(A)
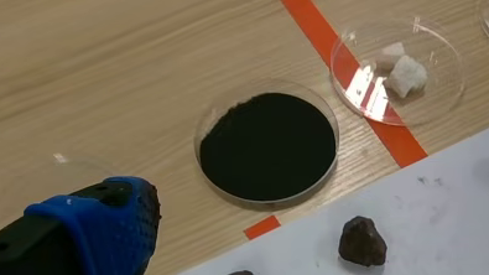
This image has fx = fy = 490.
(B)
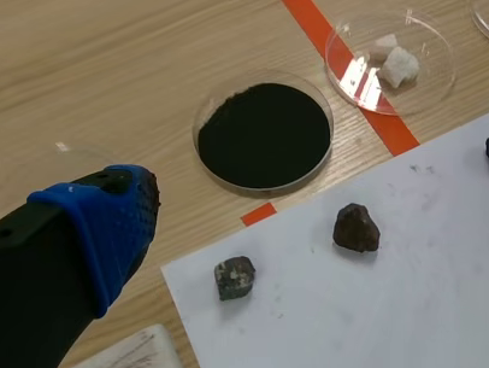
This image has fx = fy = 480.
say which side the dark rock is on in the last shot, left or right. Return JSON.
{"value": "right"}
